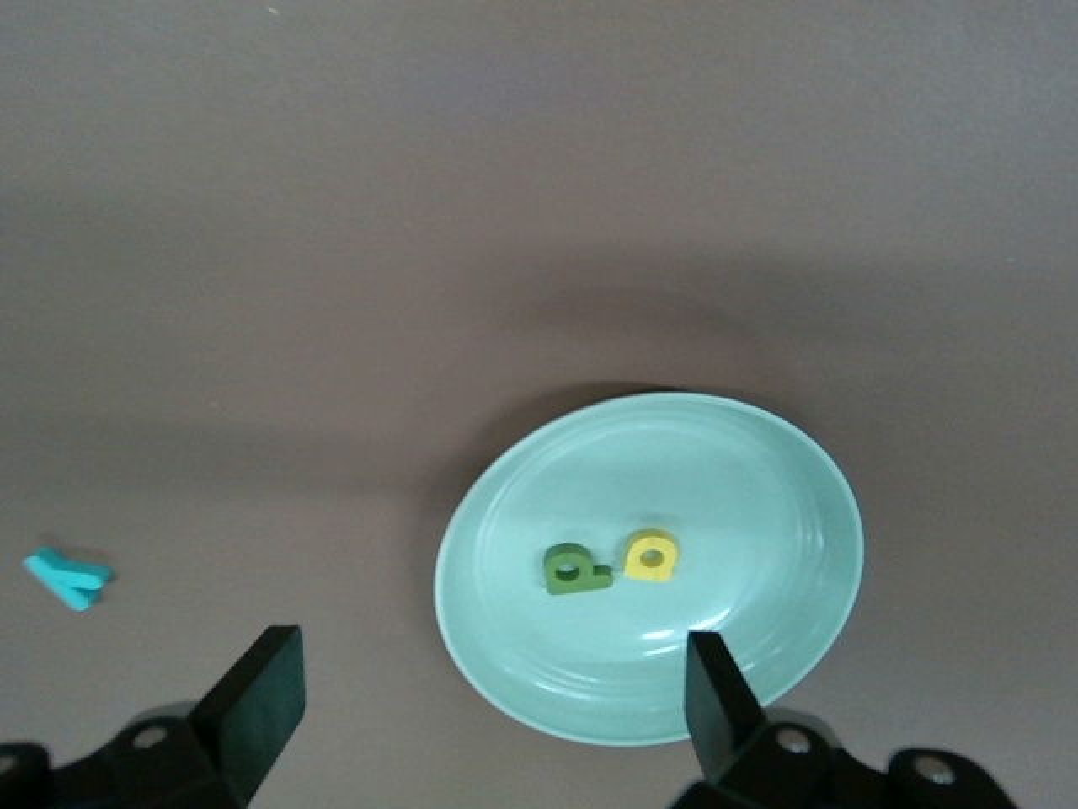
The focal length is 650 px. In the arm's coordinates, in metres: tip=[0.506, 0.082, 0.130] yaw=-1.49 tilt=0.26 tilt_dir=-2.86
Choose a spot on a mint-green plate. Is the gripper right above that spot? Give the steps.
Mint-green plate: at (713, 471)
Going straight down, the gripper lands at: (498, 428)
Offset right in the picture ≈ 0.098 m
Offset up in the picture ≈ -0.024 m
Picture right, in the arm's axes = (cos(yaw), sin(yaw)) = (cos(-1.49), sin(-1.49)) = (0.081, -0.997)
Picture up, in the arm's axes = (-sin(yaw), cos(yaw)) = (0.997, 0.081)
Move = offset right · picture right + offset up · picture up = 0.098 · (0.081, -0.997) + (-0.024) · (0.997, 0.081) = (-0.016, -0.100) m
New position = tip + move = (0.506, 0.082) + (-0.016, -0.100) = (0.490, -0.018) m
Length of the move = √((-0.016)² + (-0.100)²) = 0.101 m
Lined up (within 0.02 m)? 0.101 ≥ 0.02, so no
